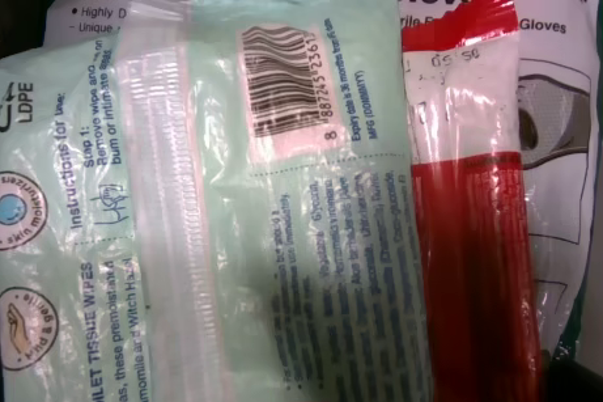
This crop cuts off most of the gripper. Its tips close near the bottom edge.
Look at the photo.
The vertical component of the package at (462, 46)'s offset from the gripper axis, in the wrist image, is 7 cm up.
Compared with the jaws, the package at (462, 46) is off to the right.
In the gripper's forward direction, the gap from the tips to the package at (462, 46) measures 2 cm.
